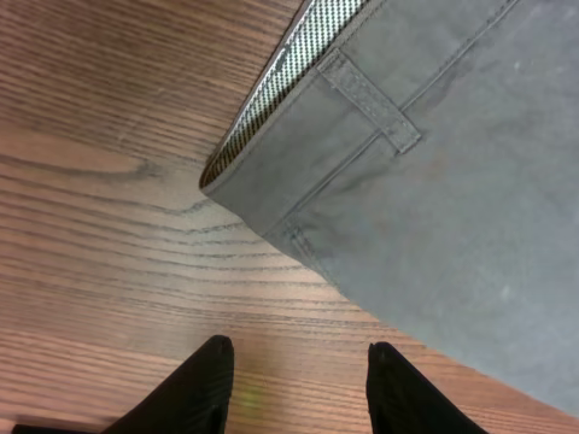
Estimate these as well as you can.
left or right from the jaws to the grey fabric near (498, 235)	right
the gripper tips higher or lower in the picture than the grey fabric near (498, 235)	lower
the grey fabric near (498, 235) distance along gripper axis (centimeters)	10.6
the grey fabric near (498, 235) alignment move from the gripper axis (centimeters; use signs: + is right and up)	[10.1, -2.4]
